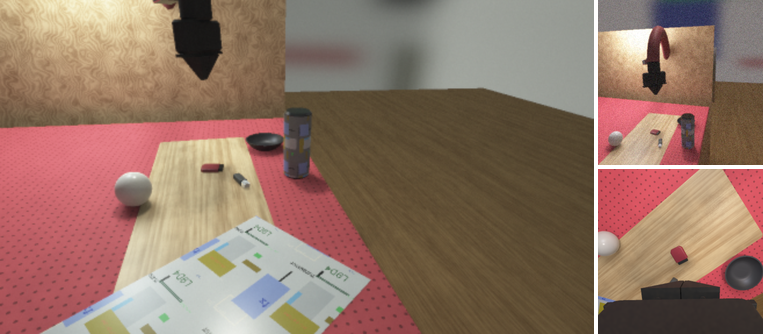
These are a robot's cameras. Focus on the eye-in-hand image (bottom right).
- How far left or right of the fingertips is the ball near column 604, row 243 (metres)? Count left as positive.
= 0.175
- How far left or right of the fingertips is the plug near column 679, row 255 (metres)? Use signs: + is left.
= 0.023
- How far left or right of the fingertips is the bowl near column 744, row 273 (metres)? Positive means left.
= -0.144
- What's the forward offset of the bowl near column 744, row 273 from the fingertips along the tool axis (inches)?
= 6.8
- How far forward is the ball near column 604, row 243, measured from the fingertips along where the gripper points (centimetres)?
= 13.0
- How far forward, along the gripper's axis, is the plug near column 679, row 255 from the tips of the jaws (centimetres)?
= 17.0
